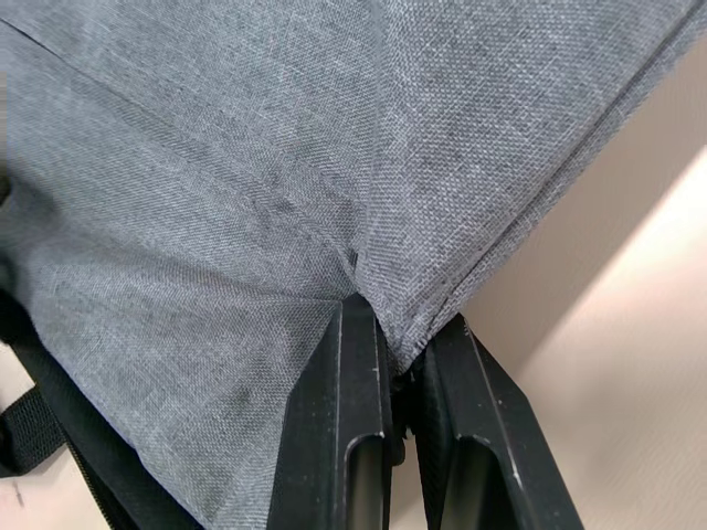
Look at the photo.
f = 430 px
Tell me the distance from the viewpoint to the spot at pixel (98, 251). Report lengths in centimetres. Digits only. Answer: 12.0
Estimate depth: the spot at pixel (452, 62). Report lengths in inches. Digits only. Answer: 2.7
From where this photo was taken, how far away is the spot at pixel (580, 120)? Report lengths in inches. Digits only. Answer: 2.7
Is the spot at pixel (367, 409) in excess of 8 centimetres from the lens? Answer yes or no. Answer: No
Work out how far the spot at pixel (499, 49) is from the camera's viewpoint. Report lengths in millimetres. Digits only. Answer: 67
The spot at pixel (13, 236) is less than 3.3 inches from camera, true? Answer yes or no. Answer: No
